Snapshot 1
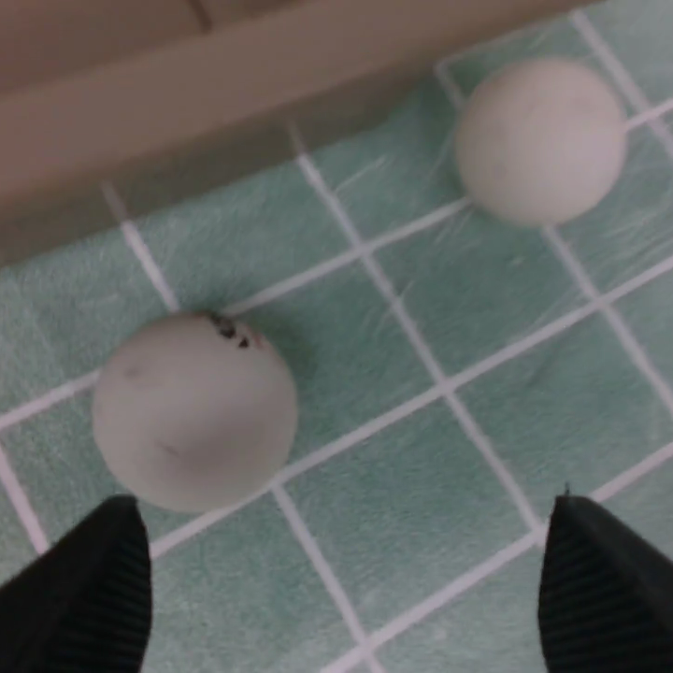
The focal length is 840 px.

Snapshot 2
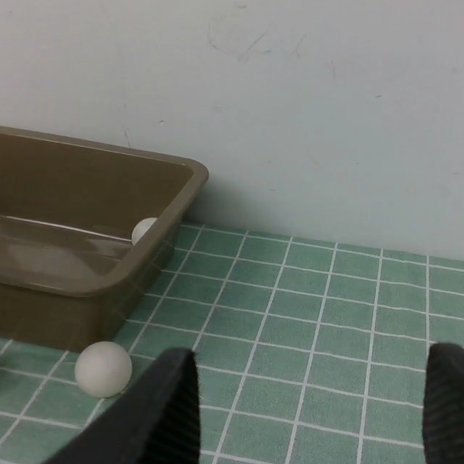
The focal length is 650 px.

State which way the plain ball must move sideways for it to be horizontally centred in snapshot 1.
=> Left.
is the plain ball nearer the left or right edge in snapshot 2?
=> Left.
